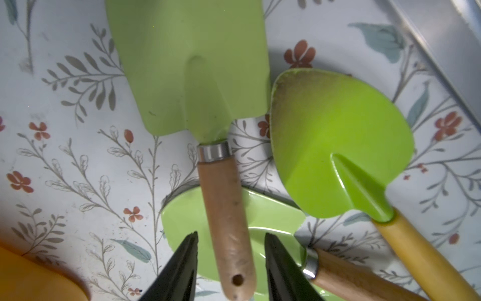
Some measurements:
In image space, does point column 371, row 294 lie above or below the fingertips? below
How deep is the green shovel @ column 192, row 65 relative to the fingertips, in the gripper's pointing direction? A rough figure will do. 3 centimetres
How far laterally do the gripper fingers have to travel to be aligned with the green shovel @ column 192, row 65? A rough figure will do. left: 2 centimetres
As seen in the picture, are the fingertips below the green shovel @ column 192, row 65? yes
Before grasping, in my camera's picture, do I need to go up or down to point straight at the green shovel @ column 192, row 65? up
